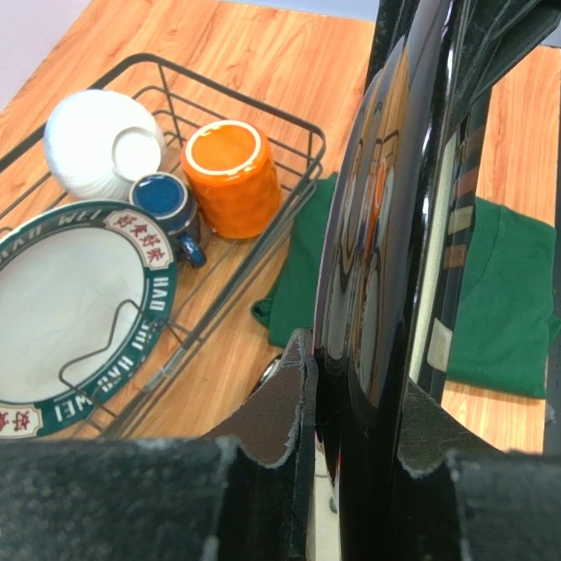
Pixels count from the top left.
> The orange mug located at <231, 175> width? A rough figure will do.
8 cm, roughly.
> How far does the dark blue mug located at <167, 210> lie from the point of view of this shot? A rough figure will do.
The dark blue mug located at <167, 210> sits about 45 cm away.
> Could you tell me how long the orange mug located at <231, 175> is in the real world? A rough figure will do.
That's around 12 cm.
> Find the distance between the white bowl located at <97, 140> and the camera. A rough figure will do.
Approximately 48 cm.
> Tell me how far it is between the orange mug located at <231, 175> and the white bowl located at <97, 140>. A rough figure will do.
Straight line: 14 cm.
